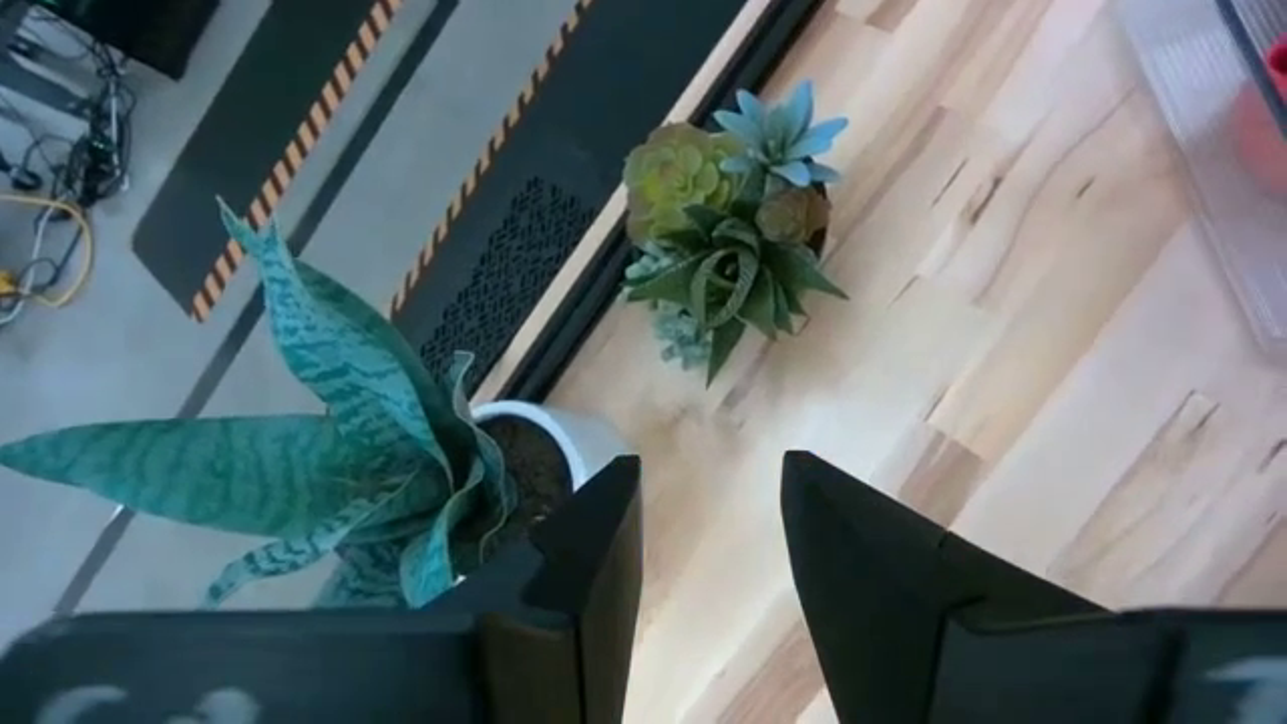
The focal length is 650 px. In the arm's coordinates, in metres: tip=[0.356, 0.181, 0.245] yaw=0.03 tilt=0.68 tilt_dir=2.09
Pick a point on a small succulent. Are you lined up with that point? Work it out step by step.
Small succulent: at (775, 133)
Spot straight below the gripper: (843, 513)
Error right in the picture ≈ -0.010 m
Error up in the picture ≈ 0.164 m
Picture right, in the arm's axes = (cos(yaw), sin(yaw)) = (cos(0.03), sin(0.03)) = (1.000, 0.030)
Picture up, in the arm's axes = (-sin(yaw), cos(yaw)) = (-0.030, 1.000)
Move = error right × picture right + error up × picture up = -0.010 × (1.000, 0.030) + 0.164 × (-0.030, 1.000) = (-0.015, 0.164) m
Goal = tip + move = (0.356, 0.181) + (-0.015, 0.164) = (0.341, 0.345) m
Distance to move = √((-0.015)² + 0.164²) = 0.165 m
Lined up (within 0.02 m)? 0.165 ≥ 0.02, so no
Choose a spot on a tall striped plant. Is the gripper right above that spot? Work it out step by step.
Tall striped plant: at (354, 481)
Spot straight below the gripper: (843, 513)
Error right in the picture ≈ -0.190 m
Error up in the picture ≈ 0.012 m
Picture right, in the arm's axes = (cos(yaw), sin(yaw)) = (cos(0.03), sin(0.03)) = (1.000, 0.030)
Picture up, in the arm's axes = (-sin(yaw), cos(yaw)) = (-0.030, 1.000)
Move = error right × picture right + error up × picture up = -0.190 × (1.000, 0.030) + 0.012 × (-0.030, 1.000) = (-0.190, 0.006) m
Goal = tip + move = (0.356, 0.181) + (-0.190, 0.006) = (0.166, 0.187) m
Distance to move = √((-0.190)² + 0.006²) = 0.190 m
Lined up (within 0.02 m)? 0.190 ≥ 0.02, so no
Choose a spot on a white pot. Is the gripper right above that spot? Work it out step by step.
White pot: at (592, 443)
Spot straight below the gripper: (843, 513)
Error right in the picture ≈ -0.124 m
Error up in the picture ≈ 0.037 m
Picture right, in the arm's axes = (cos(yaw), sin(yaw)) = (cos(0.03), sin(0.03)) = (1.000, 0.030)
Picture up, in the arm's axes = (-sin(yaw), cos(yaw)) = (-0.030, 1.000)
Move = error right × picture right + error up × picture up = -0.124 × (1.000, 0.030) + 0.037 × (-0.030, 1.000) = (-0.125, 0.033) m
Goal = tip + move = (0.356, 0.181) + (-0.125, 0.033) = (0.231, 0.214) m
Distance to move = √((-0.125)² + 0.033²) = 0.129 m
Lined up (within 0.02 m)? 0.129 ≥ 0.02, so no
